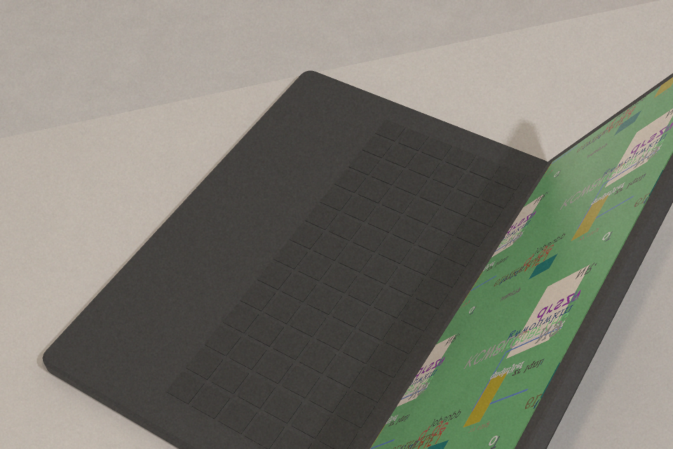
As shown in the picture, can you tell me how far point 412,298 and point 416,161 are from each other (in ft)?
0.39

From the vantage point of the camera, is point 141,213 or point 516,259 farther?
point 141,213

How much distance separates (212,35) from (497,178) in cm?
142.6

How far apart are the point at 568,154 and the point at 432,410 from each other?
0.765 ft

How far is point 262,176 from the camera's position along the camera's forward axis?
2.227 ft

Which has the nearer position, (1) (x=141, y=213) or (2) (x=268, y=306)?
(2) (x=268, y=306)

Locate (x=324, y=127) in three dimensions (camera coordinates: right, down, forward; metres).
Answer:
(-0.009, -0.071, 0.708)

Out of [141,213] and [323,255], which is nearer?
[323,255]

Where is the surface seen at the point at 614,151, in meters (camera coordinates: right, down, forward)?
(0.160, -0.042, 0.555)

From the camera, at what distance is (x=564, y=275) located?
47.0 cm

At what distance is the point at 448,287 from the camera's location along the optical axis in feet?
2.01

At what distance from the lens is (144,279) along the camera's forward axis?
0.62 metres

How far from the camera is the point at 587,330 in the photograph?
0.40 meters

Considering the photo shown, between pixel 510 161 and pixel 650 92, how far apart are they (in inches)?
4.82

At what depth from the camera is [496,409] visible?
0.42m

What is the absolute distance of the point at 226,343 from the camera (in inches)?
23.23

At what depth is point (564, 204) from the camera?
56.2 centimetres

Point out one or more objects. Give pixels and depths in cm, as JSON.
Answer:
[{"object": "laptop", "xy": [376, 281], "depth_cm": 61.7}]
